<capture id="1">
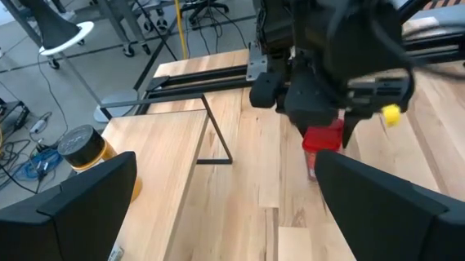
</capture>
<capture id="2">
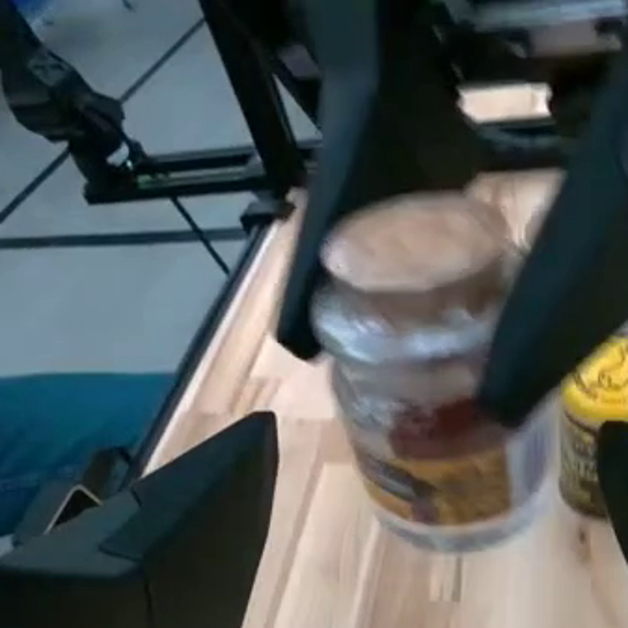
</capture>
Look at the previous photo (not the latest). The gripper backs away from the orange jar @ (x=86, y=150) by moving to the right.
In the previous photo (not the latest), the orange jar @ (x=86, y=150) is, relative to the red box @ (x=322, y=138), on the left.
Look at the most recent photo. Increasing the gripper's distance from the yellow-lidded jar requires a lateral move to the left.
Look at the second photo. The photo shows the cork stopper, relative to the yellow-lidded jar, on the left.
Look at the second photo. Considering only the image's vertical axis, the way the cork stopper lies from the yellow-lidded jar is up.
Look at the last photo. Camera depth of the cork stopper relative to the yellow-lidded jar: closer.
